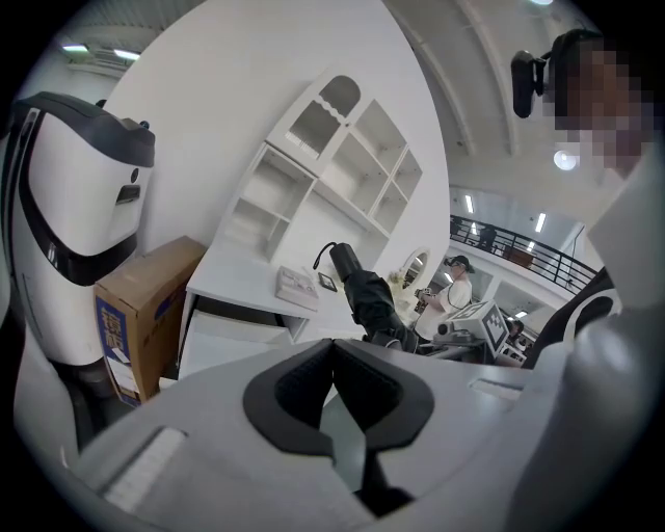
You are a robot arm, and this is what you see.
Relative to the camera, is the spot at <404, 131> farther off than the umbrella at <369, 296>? yes
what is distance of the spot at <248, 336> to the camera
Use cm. ~50.5 cm
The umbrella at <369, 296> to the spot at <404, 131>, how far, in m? ~1.692 m
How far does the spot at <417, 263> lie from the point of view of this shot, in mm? ~2100 mm
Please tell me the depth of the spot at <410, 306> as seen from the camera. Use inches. ~80.5 in
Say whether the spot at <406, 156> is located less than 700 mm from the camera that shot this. no
